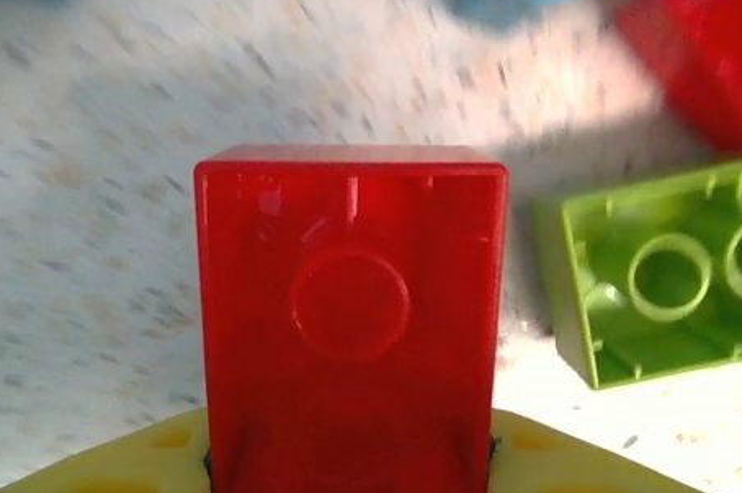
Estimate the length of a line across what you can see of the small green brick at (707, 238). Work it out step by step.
Physical span ≈ 3.1 cm
Edge pixels: (696, 172), (730, 362)
Span in the image = √((730 - 696)² + (362 - 172)²) = 193 px
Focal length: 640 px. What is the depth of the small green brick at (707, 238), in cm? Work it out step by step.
Depth = focal length × physical span / span in the image = 640 × 3.1 / 193 = 10.3 cm
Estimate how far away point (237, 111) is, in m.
0.122
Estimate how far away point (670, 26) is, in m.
0.102
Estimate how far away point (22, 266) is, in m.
0.126
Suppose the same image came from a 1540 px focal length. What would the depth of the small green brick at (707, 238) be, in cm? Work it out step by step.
Depth = focal length × physical span / span in the image = 1540 × 3.1 / 193 = 24.7 cm
